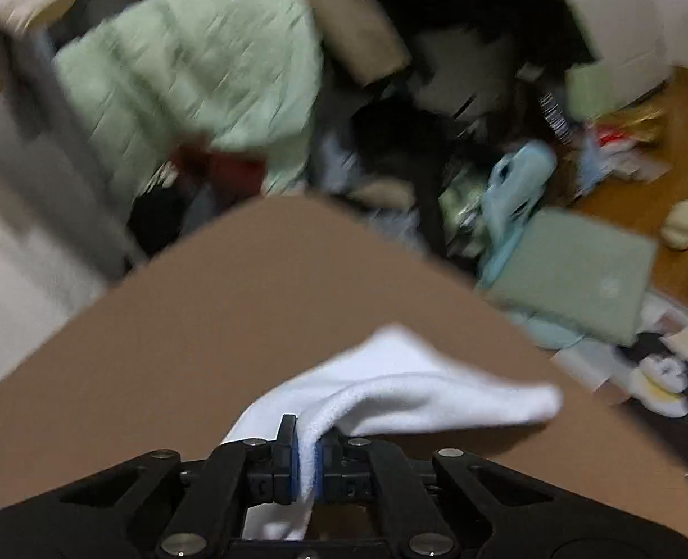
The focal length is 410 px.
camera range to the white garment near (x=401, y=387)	146 millimetres.
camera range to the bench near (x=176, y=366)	279 millimetres.
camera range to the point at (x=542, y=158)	966 millimetres.
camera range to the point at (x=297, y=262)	322 millimetres.
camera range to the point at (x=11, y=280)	623 millimetres.
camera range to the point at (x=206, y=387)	247 millimetres.
